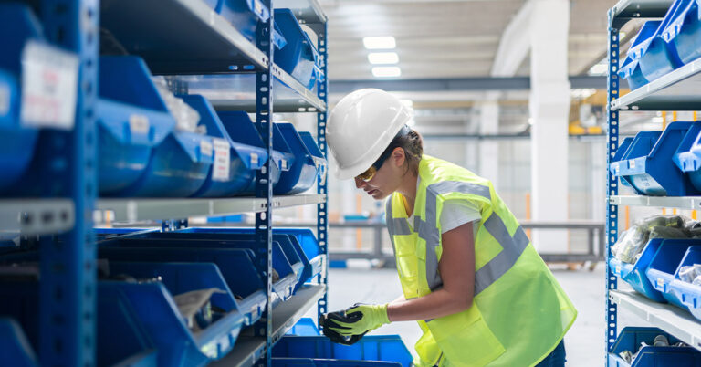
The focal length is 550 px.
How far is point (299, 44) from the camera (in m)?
2.402
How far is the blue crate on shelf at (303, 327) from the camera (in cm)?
304.9
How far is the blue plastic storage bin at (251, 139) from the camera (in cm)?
196.6
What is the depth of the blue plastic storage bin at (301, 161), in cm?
239.1
